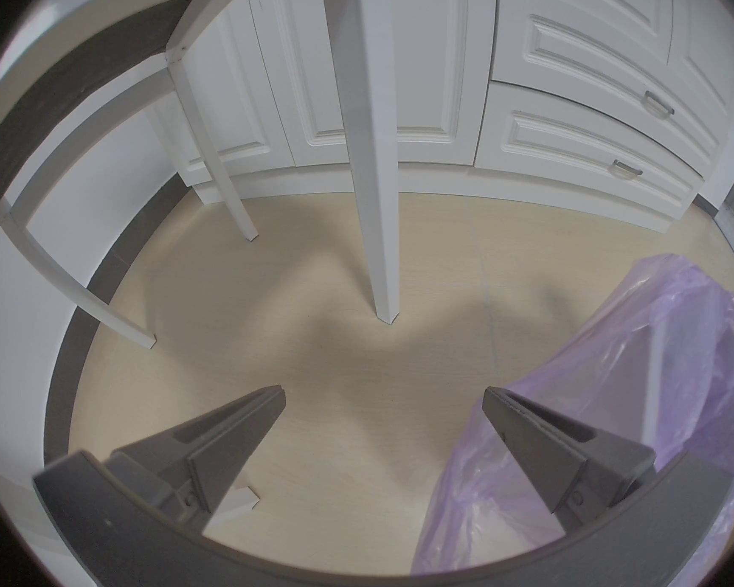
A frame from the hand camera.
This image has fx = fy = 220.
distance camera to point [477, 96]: 27.0 cm
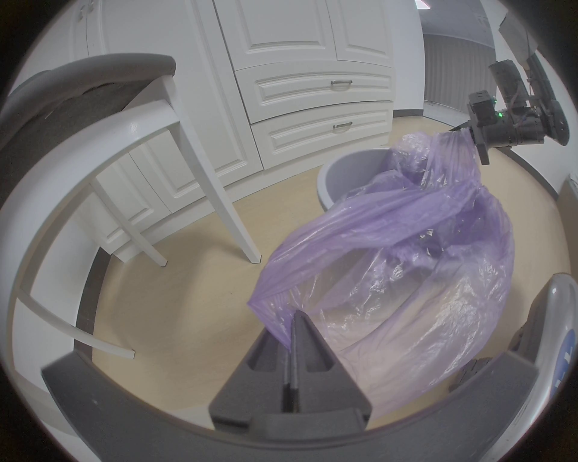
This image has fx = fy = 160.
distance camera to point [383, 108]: 60.0 cm
